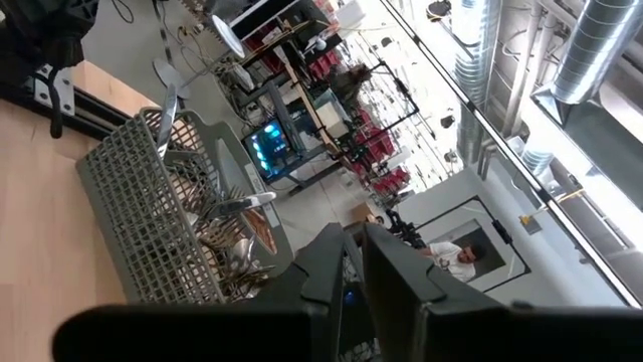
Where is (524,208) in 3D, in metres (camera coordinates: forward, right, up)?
(3.682, 2.346, -0.323)

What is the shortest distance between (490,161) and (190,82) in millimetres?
3515

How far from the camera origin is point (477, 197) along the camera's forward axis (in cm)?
369.7

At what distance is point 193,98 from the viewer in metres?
2.935

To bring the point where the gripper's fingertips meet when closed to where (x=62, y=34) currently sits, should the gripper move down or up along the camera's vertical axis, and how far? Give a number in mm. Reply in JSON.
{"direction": "up", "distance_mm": 190}

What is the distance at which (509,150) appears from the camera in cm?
342.5

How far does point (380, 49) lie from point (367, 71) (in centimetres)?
63.2

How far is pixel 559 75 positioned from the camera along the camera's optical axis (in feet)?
7.745

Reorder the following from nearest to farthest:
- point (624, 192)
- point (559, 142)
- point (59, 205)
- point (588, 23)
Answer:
point (59, 205), point (588, 23), point (624, 192), point (559, 142)

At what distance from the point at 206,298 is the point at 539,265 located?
399.2 cm

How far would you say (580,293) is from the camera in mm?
3275

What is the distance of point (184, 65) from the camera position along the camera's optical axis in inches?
125.43

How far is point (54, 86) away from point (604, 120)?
3.422 meters

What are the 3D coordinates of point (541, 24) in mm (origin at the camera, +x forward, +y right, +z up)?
(2988, 2060, 1444)

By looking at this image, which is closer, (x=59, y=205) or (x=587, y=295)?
(x=59, y=205)

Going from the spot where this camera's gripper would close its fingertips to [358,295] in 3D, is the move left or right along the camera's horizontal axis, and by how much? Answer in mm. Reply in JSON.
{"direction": "right", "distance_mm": 323}

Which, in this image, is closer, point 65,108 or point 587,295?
point 65,108

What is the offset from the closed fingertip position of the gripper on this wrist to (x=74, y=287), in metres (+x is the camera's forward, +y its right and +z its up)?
(0.261, -0.292, -0.104)

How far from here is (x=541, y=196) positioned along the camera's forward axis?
3.252 metres

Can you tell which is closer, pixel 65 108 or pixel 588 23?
pixel 65 108

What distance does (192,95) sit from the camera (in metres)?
2.938

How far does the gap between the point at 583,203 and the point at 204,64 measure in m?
4.585

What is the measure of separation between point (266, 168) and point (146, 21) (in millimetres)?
1759

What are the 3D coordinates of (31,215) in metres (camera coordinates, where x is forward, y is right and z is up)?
(0.370, -0.331, -0.041)

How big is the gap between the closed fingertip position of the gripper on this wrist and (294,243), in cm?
326.0

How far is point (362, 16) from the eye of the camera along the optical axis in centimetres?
437.8

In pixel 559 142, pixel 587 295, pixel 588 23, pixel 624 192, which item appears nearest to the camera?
pixel 588 23
